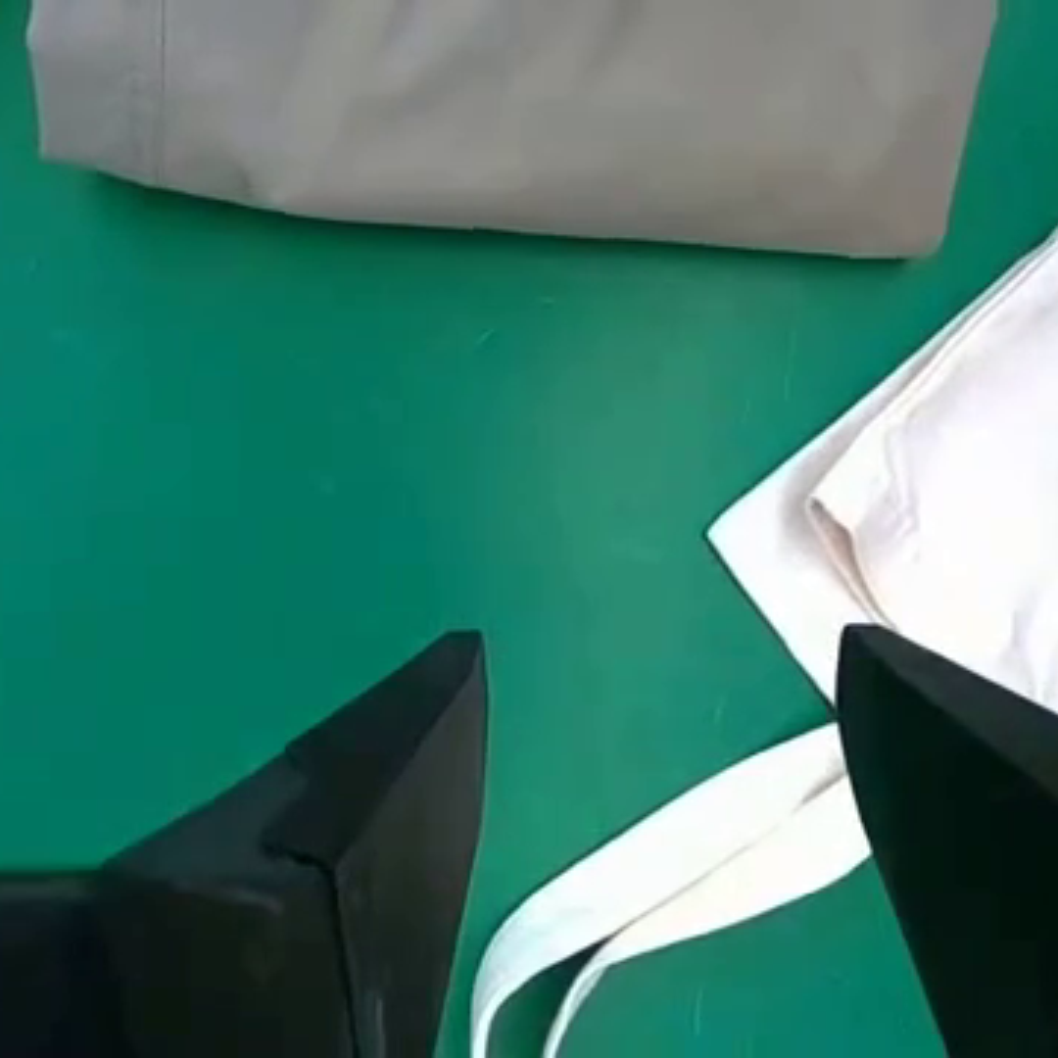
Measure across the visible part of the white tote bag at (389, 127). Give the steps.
Physical span ≈ 27.1 cm
Endpoints: (42, 127), (965, 127)
Apparent span = 965 − 42 = 923 px
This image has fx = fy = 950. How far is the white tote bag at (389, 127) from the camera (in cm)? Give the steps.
Distance from the camera = focal length × physical span ÷ apparent span = 950 × 27.1 ÷ 923 = 27.9 cm
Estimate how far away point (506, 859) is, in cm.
29.9
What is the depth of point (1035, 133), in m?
0.35
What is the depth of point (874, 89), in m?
0.29
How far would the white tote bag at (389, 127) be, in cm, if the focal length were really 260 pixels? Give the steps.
Distance from the camera = focal length × physical span ÷ apparent span = 260 × 27.1 ÷ 923 = 7.6 cm
